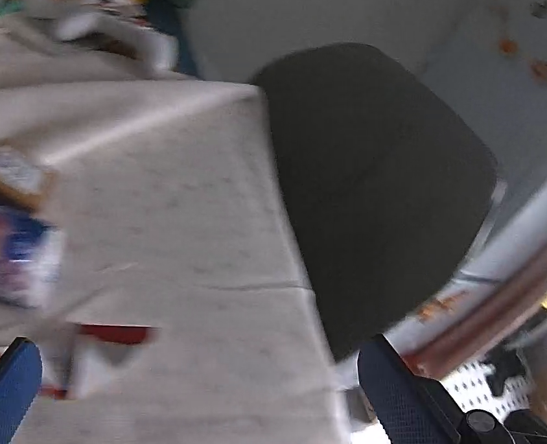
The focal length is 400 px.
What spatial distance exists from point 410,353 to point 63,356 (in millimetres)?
1489

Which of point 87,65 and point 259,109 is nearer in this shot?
point 87,65

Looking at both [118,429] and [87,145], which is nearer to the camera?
[118,429]

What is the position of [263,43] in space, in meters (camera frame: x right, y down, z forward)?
(-0.011, -0.454, 0.946)

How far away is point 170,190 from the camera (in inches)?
12.31

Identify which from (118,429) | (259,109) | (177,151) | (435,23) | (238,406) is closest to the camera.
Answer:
(118,429)

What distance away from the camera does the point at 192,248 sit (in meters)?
0.282

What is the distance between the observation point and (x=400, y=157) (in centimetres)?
62.6

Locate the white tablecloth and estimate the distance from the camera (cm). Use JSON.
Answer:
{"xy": [172, 216], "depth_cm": 29.4}

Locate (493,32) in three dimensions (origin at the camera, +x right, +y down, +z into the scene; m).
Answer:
(0.642, -0.517, 0.901)

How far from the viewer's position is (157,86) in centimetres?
36.1

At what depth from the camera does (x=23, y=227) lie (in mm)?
189

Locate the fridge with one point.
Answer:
(541,32)

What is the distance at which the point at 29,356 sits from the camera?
0.088 meters

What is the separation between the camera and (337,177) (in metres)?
0.669

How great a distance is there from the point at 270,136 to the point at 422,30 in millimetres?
706

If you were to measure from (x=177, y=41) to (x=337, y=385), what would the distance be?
0.550 metres

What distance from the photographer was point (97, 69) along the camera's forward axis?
378 millimetres

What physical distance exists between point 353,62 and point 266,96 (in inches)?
6.69
